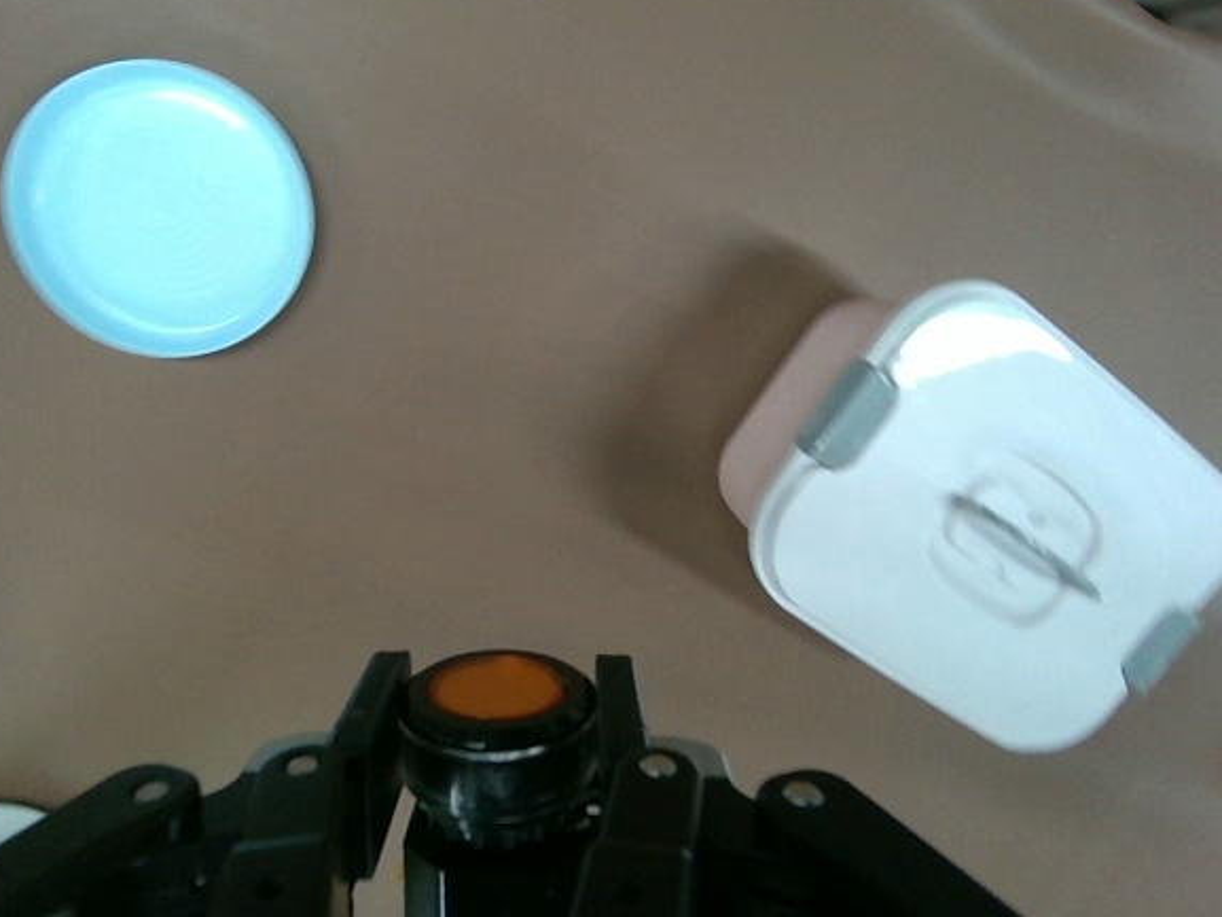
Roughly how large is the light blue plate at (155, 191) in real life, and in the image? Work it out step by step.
Physical span: about 18.9 cm
Edges: (55, 311), (260, 106)
Span in the image = sqrt((260 - 55)^2 + (311 - 106)^2) = 290 px
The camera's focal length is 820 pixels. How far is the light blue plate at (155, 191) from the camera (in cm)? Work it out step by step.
Distance from the camera = focal length * physical span / span in the image = 820 * 18.9 / 290 = 53.4 cm
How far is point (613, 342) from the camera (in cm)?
61.4
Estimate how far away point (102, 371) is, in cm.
56.1
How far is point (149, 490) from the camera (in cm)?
58.7
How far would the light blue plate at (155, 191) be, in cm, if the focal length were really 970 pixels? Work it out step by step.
Distance from the camera = focal length * physical span / span in the image = 970 * 18.9 / 290 = 63.2 cm
